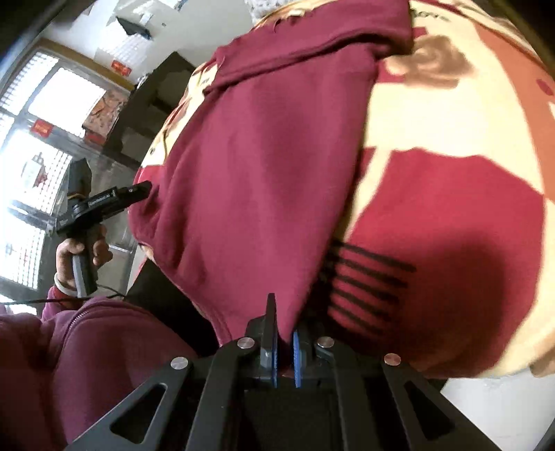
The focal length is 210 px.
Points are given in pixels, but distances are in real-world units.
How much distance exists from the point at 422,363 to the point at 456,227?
6.6 centimetres

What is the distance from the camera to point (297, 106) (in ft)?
0.559

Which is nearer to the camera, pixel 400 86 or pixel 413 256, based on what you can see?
pixel 413 256

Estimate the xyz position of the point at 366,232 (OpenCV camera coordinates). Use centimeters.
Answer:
(4.3, -0.6, 9.9)

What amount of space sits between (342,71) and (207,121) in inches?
8.61

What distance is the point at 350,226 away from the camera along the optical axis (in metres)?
0.107

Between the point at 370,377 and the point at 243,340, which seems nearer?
the point at 370,377

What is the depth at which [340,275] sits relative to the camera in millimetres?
106

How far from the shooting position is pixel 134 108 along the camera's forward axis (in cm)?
107.8

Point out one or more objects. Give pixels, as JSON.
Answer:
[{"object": "maroon garment", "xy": [261, 173]}]

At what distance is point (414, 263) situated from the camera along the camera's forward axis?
0.268 feet

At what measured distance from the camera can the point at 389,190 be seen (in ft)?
0.317

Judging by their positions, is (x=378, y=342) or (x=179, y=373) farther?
(x=378, y=342)

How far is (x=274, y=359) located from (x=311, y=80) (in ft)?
0.772

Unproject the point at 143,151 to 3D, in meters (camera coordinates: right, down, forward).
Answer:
(-1.405, -0.988, 1.756)

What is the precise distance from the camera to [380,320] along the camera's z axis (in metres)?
0.091

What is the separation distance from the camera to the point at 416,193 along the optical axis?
0.087 metres

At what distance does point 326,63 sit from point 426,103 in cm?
12.9
